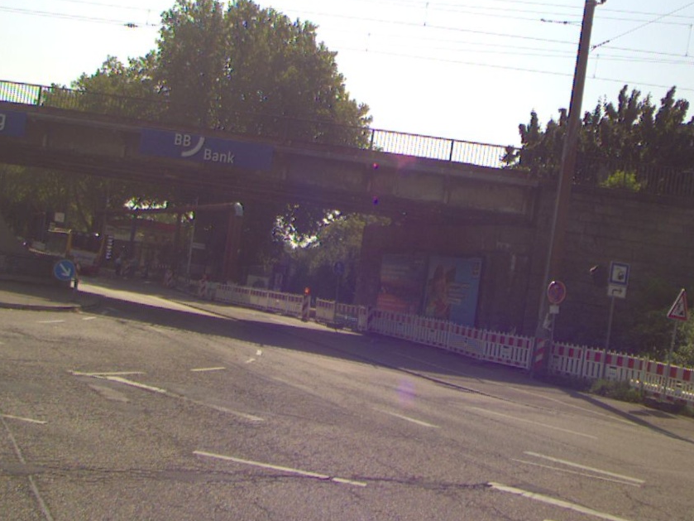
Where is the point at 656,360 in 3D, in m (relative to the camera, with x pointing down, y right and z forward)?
(2.74, 8.79, 22.77)

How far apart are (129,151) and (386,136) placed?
1008cm

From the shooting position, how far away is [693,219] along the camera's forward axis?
27.7 m

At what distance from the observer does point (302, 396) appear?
12335mm

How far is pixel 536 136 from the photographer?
49.2 metres

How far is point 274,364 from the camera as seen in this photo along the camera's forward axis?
1761cm

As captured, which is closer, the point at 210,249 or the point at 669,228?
the point at 669,228

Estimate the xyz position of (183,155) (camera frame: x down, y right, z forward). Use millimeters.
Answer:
(-3672, -5957, 30136)

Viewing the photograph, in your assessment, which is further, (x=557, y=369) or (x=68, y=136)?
(x=68, y=136)

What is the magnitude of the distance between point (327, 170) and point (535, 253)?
27.1ft

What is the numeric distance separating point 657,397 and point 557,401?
3.28 meters

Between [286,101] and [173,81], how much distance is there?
389 inches

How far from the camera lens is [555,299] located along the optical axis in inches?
918

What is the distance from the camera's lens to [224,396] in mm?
11102

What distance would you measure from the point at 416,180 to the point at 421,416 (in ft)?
61.1

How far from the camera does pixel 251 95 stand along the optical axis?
62952 mm

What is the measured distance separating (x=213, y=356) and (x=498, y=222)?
1726cm

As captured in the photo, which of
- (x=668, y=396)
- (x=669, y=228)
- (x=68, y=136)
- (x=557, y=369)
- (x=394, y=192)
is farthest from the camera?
(x=68, y=136)

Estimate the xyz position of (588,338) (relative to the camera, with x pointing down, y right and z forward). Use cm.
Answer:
(242, 785, 2617)

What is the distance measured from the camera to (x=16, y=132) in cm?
3116

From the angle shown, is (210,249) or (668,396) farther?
(210,249)

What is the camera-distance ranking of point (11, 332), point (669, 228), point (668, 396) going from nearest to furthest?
1. point (11, 332)
2. point (668, 396)
3. point (669, 228)

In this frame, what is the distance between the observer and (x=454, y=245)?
104 ft
